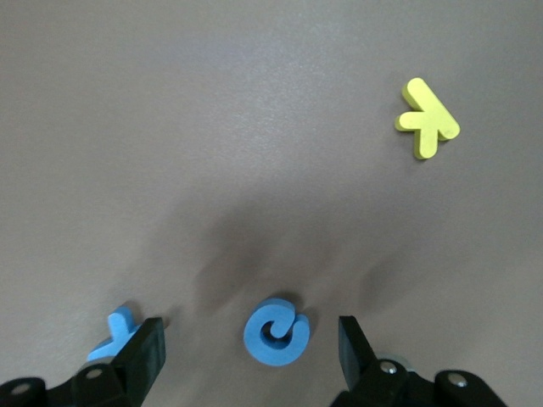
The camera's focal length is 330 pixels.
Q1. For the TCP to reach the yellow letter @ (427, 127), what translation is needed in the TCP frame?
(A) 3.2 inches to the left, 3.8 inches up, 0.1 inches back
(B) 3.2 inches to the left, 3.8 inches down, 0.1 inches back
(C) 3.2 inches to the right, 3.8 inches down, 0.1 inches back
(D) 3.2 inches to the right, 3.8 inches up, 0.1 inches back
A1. D

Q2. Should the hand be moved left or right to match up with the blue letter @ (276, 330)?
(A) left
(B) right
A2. B

